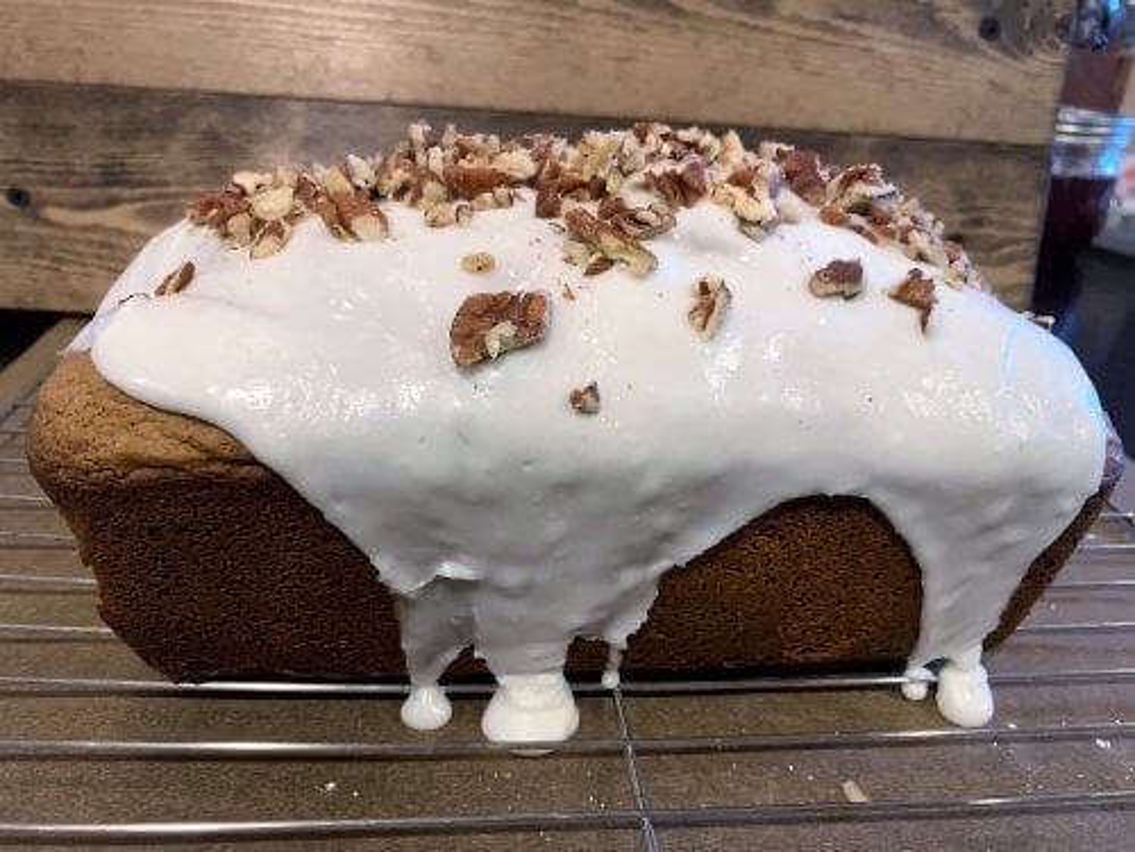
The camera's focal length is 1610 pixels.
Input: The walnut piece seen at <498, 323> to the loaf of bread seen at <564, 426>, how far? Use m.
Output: approx. 0.024 metres
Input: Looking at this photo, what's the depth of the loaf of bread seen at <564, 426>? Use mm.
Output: approx. 316 millimetres
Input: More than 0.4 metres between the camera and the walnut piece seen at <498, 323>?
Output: no
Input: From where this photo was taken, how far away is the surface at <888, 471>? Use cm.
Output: approx. 32.8 centimetres
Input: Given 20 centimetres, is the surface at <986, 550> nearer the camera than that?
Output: no
